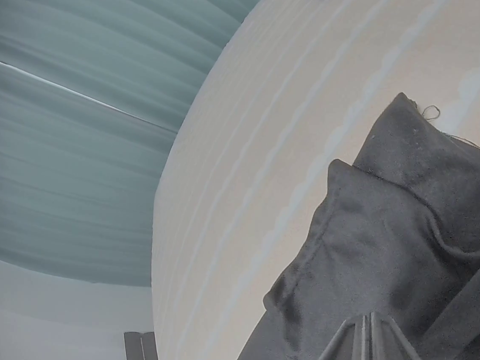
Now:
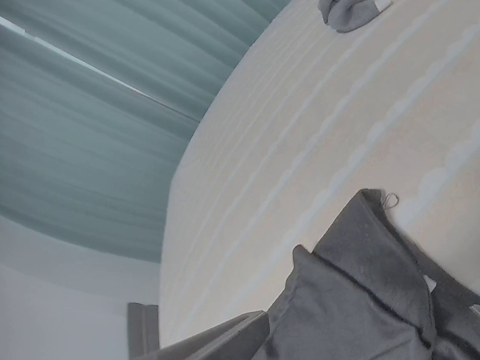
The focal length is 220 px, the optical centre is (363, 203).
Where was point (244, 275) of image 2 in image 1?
[245, 258]
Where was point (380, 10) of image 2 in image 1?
out of view
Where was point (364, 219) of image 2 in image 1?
[411, 124]
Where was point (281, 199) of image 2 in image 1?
[283, 156]
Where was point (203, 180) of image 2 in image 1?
[187, 180]
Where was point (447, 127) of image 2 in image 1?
[471, 36]
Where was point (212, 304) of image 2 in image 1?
[210, 306]
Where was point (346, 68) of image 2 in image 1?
[340, 20]
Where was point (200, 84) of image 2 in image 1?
[174, 94]
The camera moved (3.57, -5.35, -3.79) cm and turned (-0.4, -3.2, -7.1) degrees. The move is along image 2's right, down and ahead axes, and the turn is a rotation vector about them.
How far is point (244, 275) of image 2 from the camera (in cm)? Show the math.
In image 1: (245, 258)
Lens distortion: too large to triangulate
Depth ≈ 26.4 cm
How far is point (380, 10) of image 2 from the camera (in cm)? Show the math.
In image 1: out of view, so can't triangulate
Depth ≈ 26.3 cm
